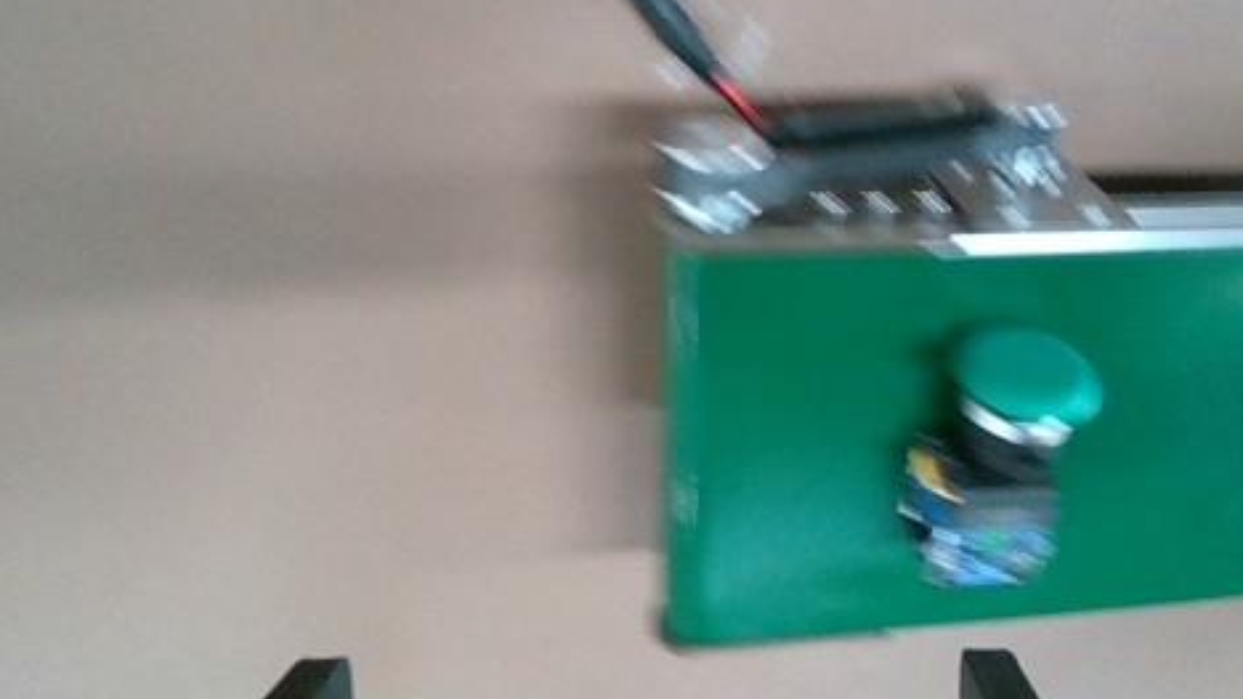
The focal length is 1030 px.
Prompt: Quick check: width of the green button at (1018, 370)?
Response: about 1.1 inches

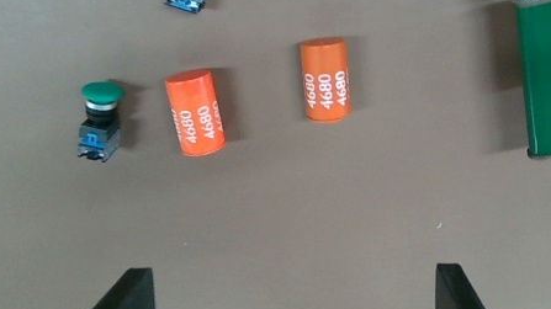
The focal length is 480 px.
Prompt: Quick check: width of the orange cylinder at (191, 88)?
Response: about 1.8 inches

